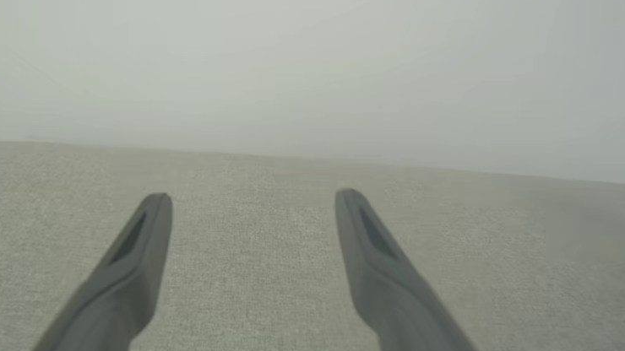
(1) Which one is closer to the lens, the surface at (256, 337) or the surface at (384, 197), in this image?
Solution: The surface at (256, 337).
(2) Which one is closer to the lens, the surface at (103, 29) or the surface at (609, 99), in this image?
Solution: The surface at (103, 29).
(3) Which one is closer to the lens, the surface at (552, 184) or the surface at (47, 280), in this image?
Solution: The surface at (47, 280).
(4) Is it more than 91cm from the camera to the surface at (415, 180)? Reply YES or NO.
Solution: NO.
